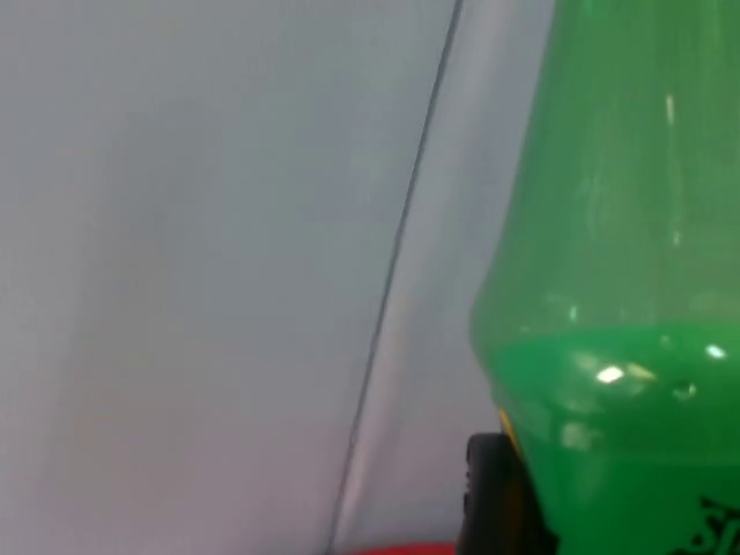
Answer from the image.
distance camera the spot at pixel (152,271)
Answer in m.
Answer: 0.269 metres
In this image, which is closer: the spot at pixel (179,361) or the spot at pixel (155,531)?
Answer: the spot at pixel (179,361)
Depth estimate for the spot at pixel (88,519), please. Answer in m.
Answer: 0.361 metres
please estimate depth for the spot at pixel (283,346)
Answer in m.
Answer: 0.326 metres
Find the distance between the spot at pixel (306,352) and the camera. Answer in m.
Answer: 0.335 metres
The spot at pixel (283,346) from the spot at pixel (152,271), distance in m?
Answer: 0.079 metres
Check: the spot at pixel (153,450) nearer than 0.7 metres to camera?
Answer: yes
